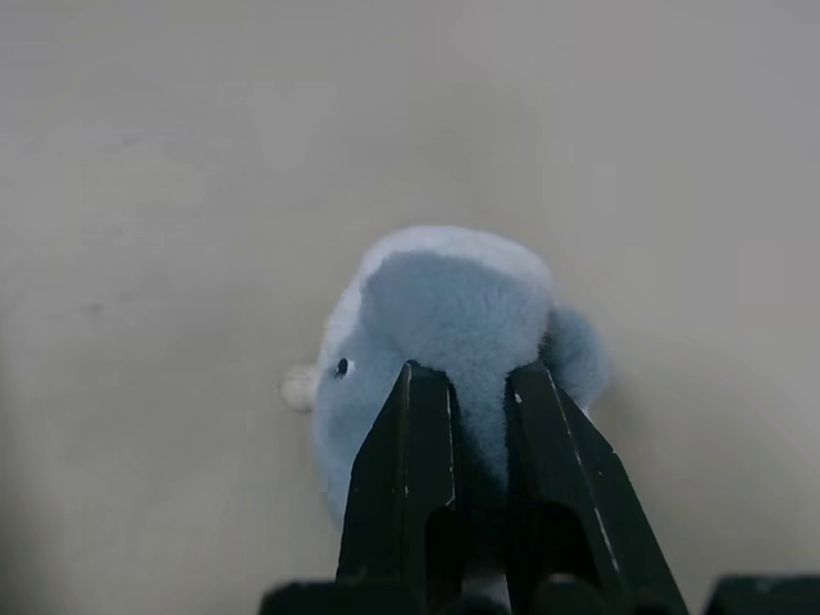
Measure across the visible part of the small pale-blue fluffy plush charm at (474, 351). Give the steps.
Real span ≈ 5.7 cm
Endpoints: (315, 392), (588, 323)
Span in the image = sqrt((588 - 315)^2 + (392 - 323)^2) = 282 px
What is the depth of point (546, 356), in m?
0.10
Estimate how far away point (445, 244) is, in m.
0.09
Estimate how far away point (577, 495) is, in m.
0.06
